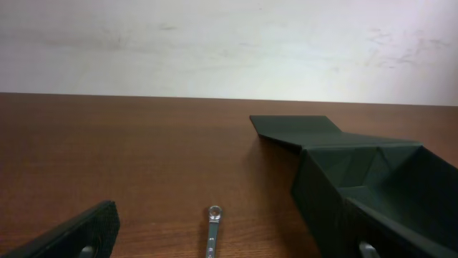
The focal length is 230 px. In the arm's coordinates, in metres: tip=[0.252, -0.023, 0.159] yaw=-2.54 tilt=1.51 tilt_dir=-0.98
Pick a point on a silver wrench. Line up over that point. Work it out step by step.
Silver wrench: at (215, 211)
Where the gripper would land: below the image
Offset right in the image ≈ -0.001 m
Offset up in the image ≈ 0.146 m
Image right, in the arm's axes = (cos(yaw), sin(yaw)) = (cos(-2.54), sin(-2.54)) = (-0.824, -0.566)
Image up, in the arm's axes = (-sin(yaw), cos(yaw)) = (0.566, -0.824)
Move = offset right × image right + offset up × image up = -0.001 × (-0.824, -0.566) + 0.146 × (0.566, -0.824) = (0.083, -0.120) m
Target = tip + move = (0.252, -0.023) + (0.083, -0.120) = (0.335, -0.143) m
Distance to move = √(0.083² + (-0.120)²) = 0.146 m
Lined up before moving (within 0.02 m)? 0.146 ≥ 0.02, so no
